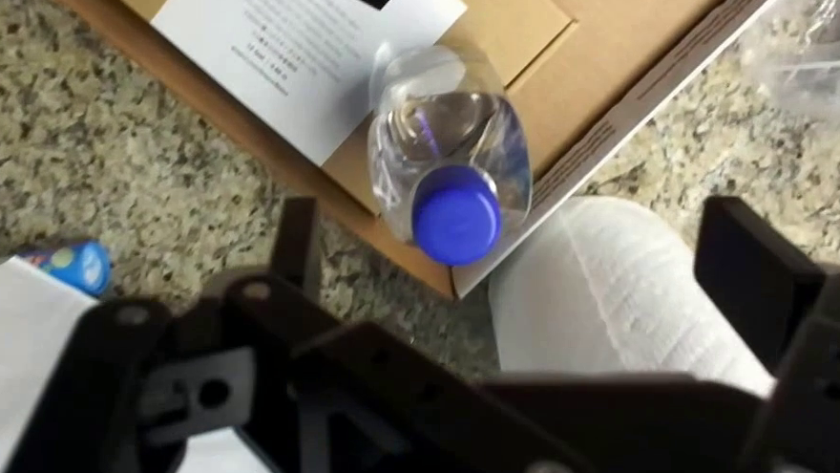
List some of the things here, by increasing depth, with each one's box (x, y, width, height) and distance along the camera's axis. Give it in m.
1. clear plastic bottle: [368, 43, 165, 223], 0.246 m
2. white paper towel roll: [490, 197, 283, 199], 0.346 m

